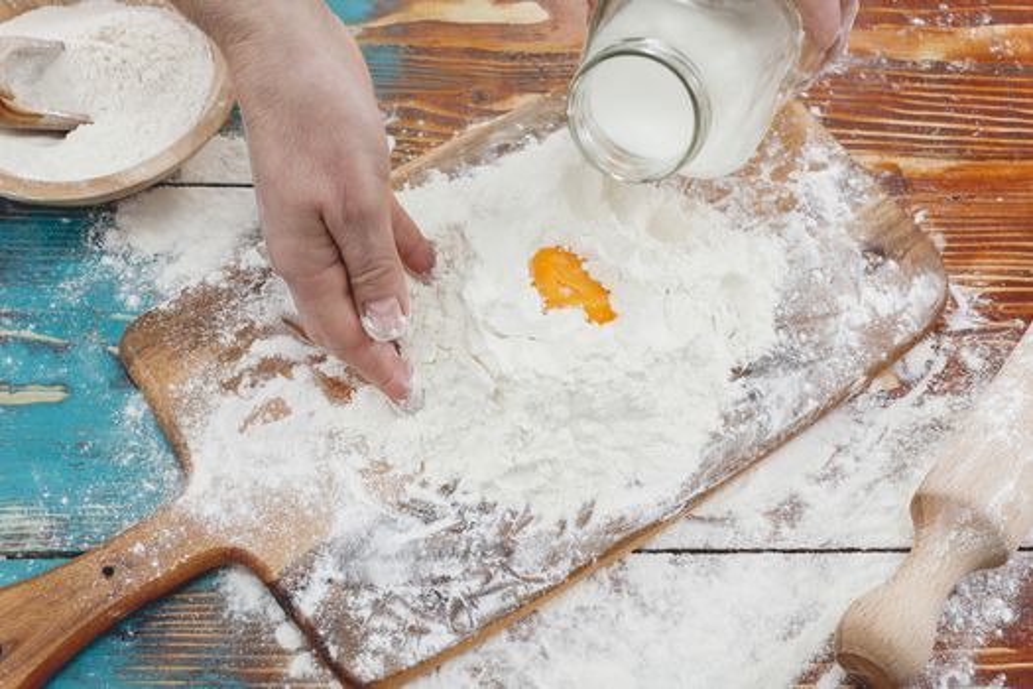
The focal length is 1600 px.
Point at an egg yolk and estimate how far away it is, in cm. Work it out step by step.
Position in the image: (569, 284)
Endpoints: (532, 256), (614, 317)
Size in pixels = sqrt((614 - 532)^2 + (317 - 256)^2) = 102 px
Actual size ≈ 4.7 cm
Distance = focal length * actual size / size in pixels = 1600 * 4.7 / 102 = 73.7 cm
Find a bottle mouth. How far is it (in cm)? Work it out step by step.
Position in the image: (638, 111)
Endpoints: (587, 60), (691, 160)
Size in pixels = sqrt((691 - 587)^2 + (160 - 60)^2) = 144 px
Actual size ≈ 6.4 cm
Distance = focal length * actual size / size in pixels = 1600 * 6.4 / 144 = 71.1 cm
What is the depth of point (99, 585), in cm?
70.1
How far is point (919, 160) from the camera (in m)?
0.836
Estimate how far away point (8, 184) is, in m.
0.751
